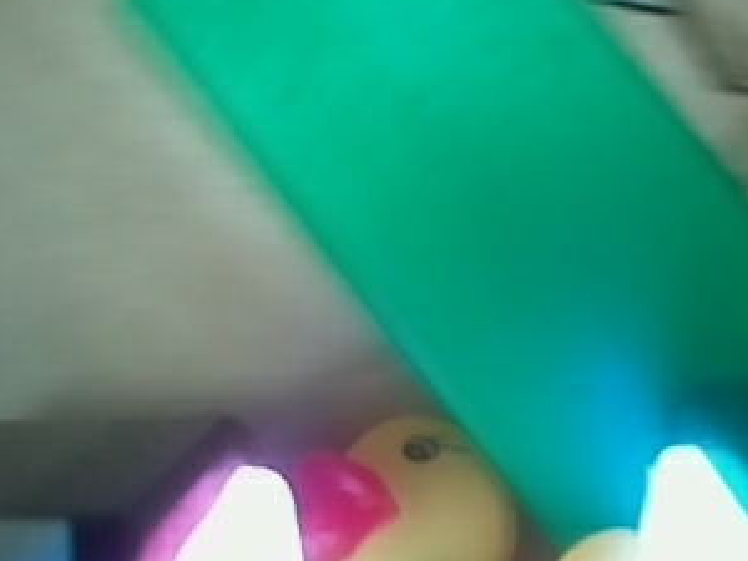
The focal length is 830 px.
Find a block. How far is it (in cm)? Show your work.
Location: (472, 193)
Edges: (344, 284), (629, 56)
Size in the image = √((629 − 344)² + (284 − 56)²) = 365 px
True size ≈ 2.7 cm
Distance = focal length × true size ÷ size in the image = 830 × 2.7 ÷ 365 = 6.1 cm
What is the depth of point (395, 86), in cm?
6.2
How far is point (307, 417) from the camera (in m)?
0.074
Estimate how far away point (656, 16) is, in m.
0.076
